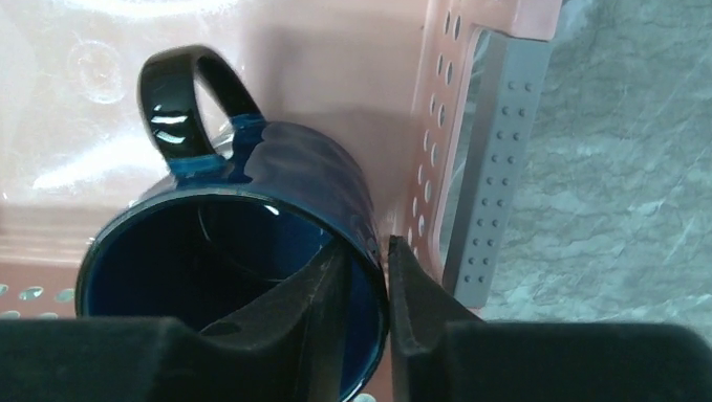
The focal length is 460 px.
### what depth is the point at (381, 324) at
0.135 m

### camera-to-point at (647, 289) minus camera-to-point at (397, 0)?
0.063 m

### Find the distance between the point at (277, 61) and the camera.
0.184 m

